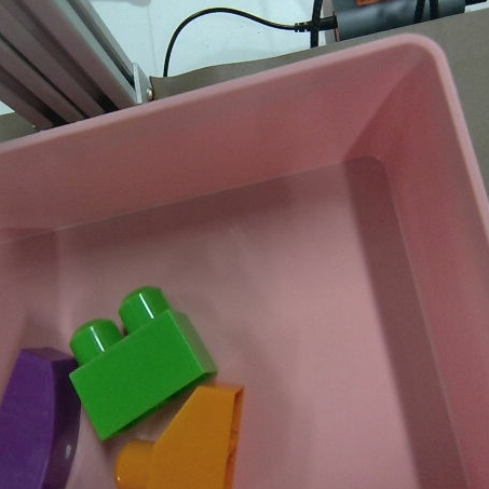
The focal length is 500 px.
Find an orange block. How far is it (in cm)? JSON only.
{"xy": [185, 470], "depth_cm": 24.3}
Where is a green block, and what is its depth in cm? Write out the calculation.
Position in the image: (130, 374)
Endpoints: (78, 393), (190, 321)
Size in the image = √((190 − 78)² + (393 − 321)²) = 133 px
Actual size ≈ 6.8 cm
Depth = focal length × actual size ÷ size in the image = 500 × 6.8 ÷ 133 = 25.6 cm
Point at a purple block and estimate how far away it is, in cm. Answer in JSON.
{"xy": [22, 473], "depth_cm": 25.5}
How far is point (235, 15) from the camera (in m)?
0.439
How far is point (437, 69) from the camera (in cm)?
18.6
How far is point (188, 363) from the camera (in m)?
0.250
